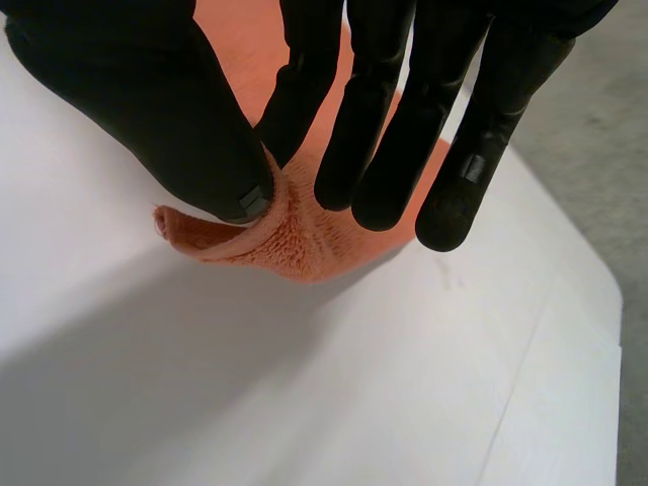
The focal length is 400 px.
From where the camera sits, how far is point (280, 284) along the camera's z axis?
0.784 feet

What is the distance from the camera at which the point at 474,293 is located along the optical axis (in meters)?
0.353

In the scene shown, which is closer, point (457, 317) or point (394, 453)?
point (394, 453)

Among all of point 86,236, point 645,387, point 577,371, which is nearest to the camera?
point 86,236

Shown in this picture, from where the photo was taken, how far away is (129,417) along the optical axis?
163 mm

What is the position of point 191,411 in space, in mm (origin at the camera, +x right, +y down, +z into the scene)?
(-57, 76, 176)

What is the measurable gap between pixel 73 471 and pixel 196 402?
5.1cm

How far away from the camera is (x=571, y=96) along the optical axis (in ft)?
1.860

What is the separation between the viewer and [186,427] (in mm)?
172

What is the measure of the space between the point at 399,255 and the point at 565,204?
44.8 cm

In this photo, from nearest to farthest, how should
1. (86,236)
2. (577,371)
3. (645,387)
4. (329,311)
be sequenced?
1. (86,236)
2. (329,311)
3. (577,371)
4. (645,387)

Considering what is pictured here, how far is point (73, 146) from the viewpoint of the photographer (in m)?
0.209

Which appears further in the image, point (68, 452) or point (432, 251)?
point (432, 251)

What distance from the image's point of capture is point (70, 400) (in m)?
0.155

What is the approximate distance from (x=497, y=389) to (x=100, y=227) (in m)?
0.294

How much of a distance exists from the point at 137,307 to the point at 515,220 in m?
0.453

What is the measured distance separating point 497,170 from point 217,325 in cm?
47.1

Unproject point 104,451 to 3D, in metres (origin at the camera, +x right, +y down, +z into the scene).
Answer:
(-0.083, 0.082, 0.152)

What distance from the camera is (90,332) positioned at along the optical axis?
0.171 meters

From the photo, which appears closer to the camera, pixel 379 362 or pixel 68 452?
pixel 68 452

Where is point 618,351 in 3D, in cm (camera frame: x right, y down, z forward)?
(35.7, 13.4, 47.3)

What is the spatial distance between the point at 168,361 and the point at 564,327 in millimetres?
410

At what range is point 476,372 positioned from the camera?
30.0 centimetres
